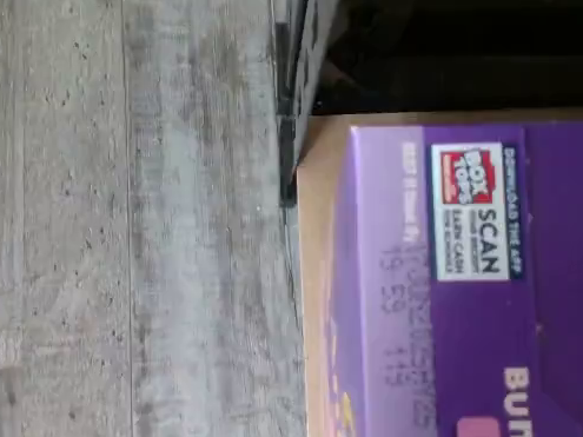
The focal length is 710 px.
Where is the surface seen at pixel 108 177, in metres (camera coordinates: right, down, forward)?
(-0.103, -0.023, 0.401)

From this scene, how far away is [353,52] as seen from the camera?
27.3 cm

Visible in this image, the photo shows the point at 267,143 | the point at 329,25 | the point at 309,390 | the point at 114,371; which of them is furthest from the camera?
the point at 267,143

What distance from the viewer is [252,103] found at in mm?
413

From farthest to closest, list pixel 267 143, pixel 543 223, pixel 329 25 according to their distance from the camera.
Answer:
1. pixel 267 143
2. pixel 329 25
3. pixel 543 223

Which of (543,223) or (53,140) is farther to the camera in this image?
(53,140)

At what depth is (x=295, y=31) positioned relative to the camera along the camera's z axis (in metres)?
0.316

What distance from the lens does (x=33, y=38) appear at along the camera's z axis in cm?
41.0

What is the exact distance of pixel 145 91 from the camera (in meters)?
0.410

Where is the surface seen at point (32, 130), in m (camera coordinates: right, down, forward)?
(-0.146, -0.050, 0.402)

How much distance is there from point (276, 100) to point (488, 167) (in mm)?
292

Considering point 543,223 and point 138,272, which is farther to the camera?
point 138,272

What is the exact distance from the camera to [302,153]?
0.335 m

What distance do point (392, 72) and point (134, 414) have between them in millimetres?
227

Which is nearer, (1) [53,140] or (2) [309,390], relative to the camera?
(2) [309,390]

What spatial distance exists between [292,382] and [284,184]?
0.357 ft

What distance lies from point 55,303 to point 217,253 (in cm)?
9.1

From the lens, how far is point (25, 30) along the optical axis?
0.410 meters

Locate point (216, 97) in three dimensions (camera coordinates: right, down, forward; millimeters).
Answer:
(-44, -70, 412)

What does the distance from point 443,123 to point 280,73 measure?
10.5 centimetres

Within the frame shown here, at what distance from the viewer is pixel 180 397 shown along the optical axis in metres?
0.385

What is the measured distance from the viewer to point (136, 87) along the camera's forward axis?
410 mm

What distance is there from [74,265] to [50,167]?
57 mm
